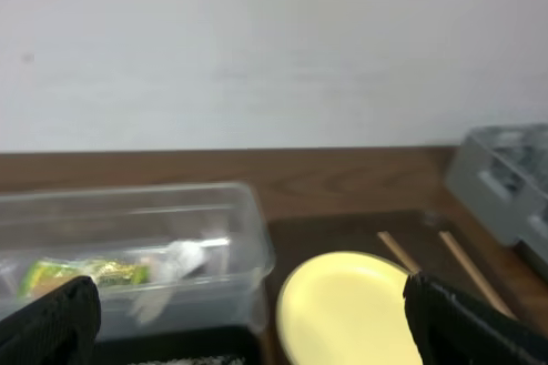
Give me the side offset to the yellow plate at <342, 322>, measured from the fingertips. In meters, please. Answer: right by 0.101 meters
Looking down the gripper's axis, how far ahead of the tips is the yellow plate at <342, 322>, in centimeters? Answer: approximately 20.8 centimeters
